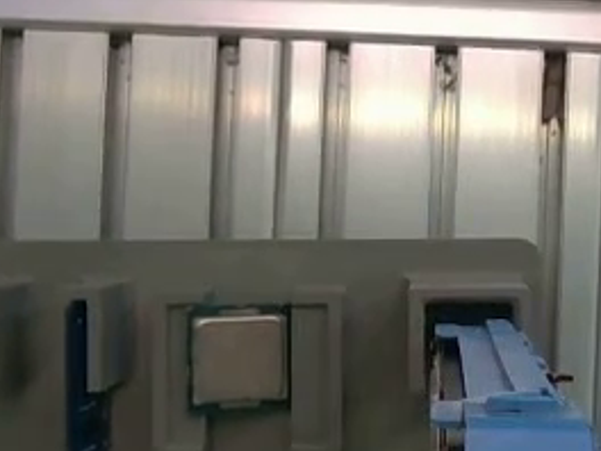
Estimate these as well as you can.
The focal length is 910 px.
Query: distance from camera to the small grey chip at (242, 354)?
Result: 12.6 inches
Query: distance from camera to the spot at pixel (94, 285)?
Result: 12.6 inches
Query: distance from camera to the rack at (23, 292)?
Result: 13.2 inches
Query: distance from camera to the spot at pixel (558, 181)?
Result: 12.8 inches
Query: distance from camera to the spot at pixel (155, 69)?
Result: 13.5 inches
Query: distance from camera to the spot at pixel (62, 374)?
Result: 12.2 inches
